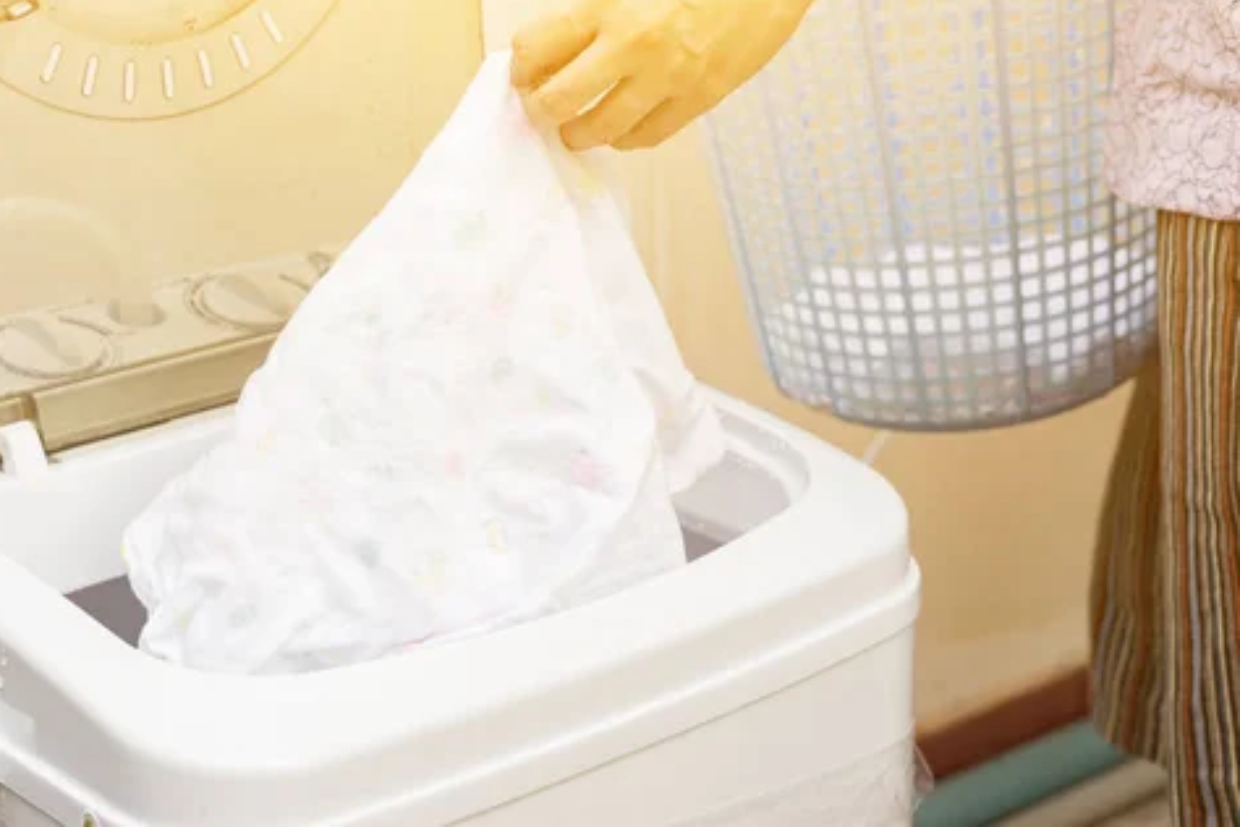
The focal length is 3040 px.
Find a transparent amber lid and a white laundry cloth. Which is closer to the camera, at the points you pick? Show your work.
Transparent amber lid: pixel (129, 100), depth ~ 145.8 cm
White laundry cloth: pixel (440, 427), depth ~ 128.7 cm
Compare the depths: 128.7 < 145.8
Closer: white laundry cloth
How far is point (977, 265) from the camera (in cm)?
156.1
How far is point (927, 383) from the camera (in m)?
1.58
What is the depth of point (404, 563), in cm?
126.9
